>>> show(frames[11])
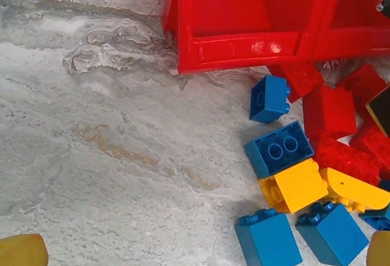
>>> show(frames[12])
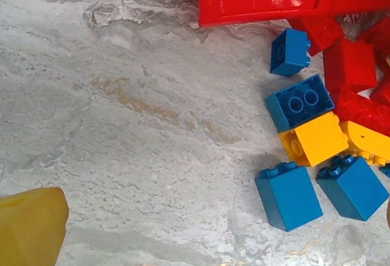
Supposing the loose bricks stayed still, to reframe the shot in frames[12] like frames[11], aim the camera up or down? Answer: up
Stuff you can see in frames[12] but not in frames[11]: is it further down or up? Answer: down
